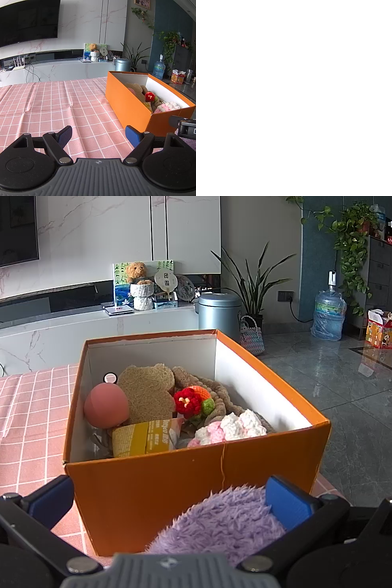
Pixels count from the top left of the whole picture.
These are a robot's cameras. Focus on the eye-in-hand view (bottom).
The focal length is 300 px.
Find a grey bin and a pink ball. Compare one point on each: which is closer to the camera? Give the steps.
Grey bin: pixel (219, 311), depth ≈ 152.2 cm
Pink ball: pixel (107, 405), depth ≈ 32.0 cm
Comparison: 32.0 < 152.2
Closer to the camera: pink ball
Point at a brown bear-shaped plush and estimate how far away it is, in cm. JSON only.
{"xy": [148, 394], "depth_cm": 37.1}
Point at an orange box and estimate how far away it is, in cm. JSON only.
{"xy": [196, 490], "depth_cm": 22.0}
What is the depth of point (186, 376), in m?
0.390
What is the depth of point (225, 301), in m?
1.503
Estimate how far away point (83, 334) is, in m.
1.565
